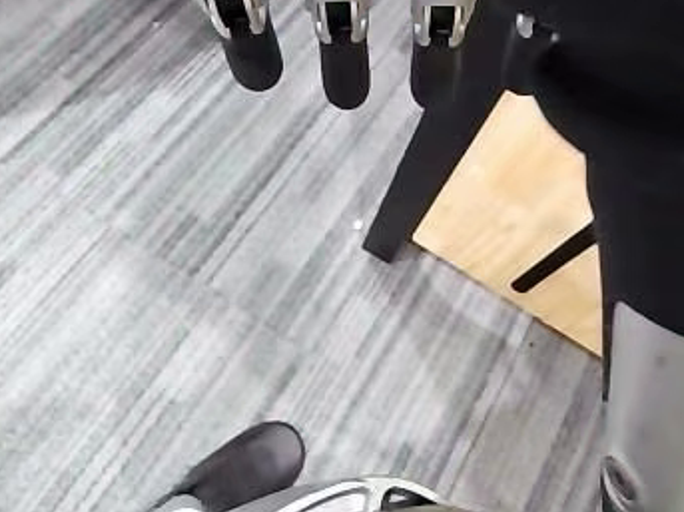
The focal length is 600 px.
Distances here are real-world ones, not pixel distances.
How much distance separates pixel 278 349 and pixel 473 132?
0.977 feet

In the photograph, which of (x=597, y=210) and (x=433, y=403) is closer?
(x=597, y=210)

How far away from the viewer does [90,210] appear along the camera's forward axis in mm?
634

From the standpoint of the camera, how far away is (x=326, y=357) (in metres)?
0.61

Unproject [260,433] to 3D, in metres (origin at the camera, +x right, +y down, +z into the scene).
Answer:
(-0.072, 0.161, 0.560)

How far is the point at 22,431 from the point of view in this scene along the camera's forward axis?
559mm

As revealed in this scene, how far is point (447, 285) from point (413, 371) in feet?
0.34

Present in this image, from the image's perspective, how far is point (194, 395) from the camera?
1.912 ft

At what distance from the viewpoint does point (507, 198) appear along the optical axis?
0.50 meters

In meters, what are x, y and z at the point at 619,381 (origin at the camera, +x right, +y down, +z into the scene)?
(0.039, 0.018, 0.082)

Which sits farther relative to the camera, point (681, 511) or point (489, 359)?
point (489, 359)

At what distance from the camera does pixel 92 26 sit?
2.321 feet

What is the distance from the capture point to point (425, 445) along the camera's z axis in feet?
1.93

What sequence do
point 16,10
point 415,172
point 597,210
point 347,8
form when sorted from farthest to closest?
point 16,10
point 415,172
point 347,8
point 597,210

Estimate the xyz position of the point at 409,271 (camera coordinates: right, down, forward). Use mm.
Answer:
(75, 17, 649)

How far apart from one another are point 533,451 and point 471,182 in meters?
0.29

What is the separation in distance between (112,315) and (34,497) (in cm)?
16.2

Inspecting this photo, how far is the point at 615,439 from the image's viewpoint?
8.8cm

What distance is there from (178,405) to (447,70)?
0.48 m

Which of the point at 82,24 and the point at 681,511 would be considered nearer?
the point at 681,511

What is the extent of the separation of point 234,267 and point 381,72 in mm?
304

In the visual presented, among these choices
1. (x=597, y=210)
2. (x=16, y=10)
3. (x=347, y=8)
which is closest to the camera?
(x=597, y=210)

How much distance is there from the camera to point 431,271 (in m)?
0.65
